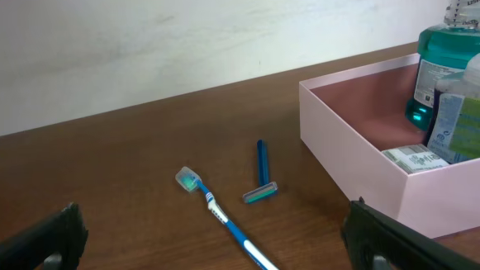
If a tool must reach the blue toothbrush @ [188, 179] from the side not facing the teal mouthwash bottle @ [449, 40], is that left or right, from the camera's view?
Answer:
left
With a horizontal ruler's zero at the left edge of the photo, which has the larger reading, the blue toothbrush @ [188, 179] or the teal mouthwash bottle @ [449, 40]?
Answer:
the teal mouthwash bottle
